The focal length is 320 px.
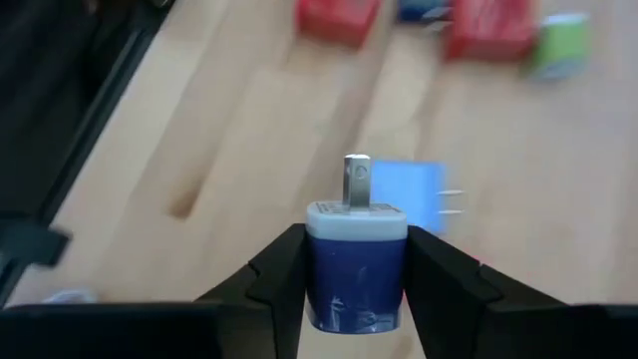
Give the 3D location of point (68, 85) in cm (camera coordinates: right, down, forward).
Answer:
(-19.8, -7.6, 25.0)

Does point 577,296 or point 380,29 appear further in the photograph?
point 380,29

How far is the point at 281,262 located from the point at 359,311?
0.028m

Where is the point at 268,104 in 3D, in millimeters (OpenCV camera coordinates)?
(-40, -60, 247)

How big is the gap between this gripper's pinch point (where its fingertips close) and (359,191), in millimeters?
21

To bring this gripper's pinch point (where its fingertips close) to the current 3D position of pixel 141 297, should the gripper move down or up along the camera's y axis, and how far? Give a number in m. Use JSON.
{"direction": "down", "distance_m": 0.060}

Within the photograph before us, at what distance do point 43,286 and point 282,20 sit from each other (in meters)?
0.263

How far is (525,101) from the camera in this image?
0.804 feet

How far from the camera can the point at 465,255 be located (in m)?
0.079

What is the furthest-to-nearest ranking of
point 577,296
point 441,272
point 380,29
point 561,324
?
point 380,29 → point 577,296 → point 441,272 → point 561,324

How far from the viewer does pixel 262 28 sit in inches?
10.35

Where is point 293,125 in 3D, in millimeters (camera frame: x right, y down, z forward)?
(-21, -43, 243)

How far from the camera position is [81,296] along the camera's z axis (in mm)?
216

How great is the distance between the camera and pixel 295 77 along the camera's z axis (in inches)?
9.93

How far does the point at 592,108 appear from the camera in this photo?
0.243 m

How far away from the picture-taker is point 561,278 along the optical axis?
0.216 meters

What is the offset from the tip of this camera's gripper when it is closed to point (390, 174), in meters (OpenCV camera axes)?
(0.033, -0.024, 0.095)

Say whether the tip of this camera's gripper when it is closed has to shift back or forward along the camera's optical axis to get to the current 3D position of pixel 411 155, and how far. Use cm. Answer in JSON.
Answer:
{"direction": "forward", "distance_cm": 12.7}

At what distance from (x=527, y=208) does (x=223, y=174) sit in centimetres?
21.9

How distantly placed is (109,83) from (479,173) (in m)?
0.290

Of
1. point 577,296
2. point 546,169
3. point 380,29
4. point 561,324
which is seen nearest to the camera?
point 561,324

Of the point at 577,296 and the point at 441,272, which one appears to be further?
the point at 577,296

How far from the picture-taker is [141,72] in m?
0.255

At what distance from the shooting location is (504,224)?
224 mm

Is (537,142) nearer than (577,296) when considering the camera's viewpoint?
No

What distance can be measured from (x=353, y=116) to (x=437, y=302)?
186 mm

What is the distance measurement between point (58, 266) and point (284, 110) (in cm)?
19.4
